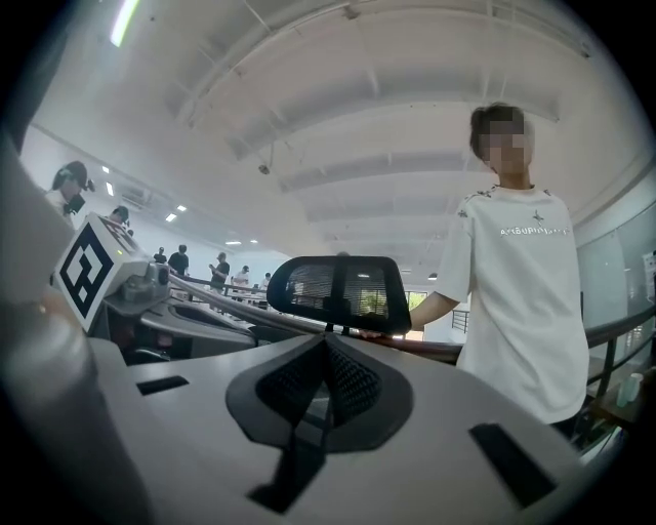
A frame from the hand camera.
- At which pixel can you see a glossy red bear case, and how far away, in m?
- I can't see the glossy red bear case here.
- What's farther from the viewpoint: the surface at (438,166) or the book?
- I don't see a book.
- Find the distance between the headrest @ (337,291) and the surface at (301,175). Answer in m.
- 3.81 m
